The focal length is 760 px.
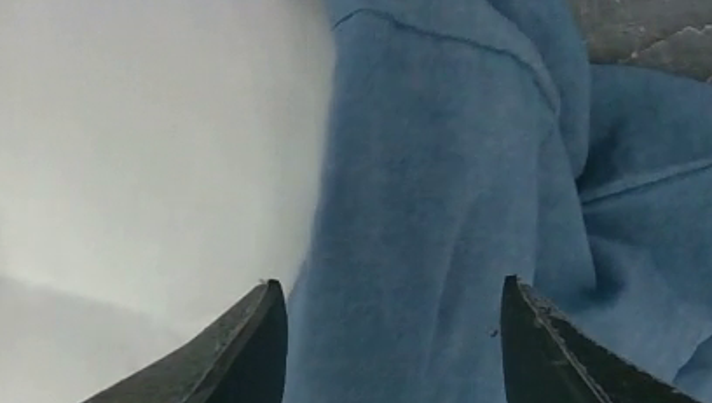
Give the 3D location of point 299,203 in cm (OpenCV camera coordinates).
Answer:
(-1.4, 0.1, 19.0)

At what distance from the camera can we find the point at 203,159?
0.19 m

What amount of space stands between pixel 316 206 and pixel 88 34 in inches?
2.76

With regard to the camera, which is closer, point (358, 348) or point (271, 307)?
point (271, 307)

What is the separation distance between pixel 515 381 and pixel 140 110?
0.373ft

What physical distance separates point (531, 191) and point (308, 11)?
0.08 m

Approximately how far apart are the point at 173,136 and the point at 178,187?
0.041 ft

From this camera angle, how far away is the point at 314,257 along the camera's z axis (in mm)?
183

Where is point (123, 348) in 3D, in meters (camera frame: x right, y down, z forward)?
(-0.060, 0.038, 0.197)

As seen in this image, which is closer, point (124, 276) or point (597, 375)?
point (597, 375)

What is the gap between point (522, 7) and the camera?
0.23 metres

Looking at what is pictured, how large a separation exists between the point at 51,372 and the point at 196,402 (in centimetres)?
12.7

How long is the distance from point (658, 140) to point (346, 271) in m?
0.15

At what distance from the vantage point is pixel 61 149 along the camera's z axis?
0.19 metres

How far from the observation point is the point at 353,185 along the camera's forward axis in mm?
185

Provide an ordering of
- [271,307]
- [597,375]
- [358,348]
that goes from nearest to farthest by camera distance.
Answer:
1. [597,375]
2. [271,307]
3. [358,348]

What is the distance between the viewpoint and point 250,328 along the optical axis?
117mm

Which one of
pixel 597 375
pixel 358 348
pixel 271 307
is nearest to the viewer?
pixel 597 375

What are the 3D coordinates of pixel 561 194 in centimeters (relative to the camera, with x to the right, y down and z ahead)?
(6.3, -0.2, 22.7)

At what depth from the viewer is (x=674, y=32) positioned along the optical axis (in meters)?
0.29

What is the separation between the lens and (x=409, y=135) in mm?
192

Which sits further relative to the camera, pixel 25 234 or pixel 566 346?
pixel 25 234

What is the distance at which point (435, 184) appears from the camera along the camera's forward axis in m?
0.19
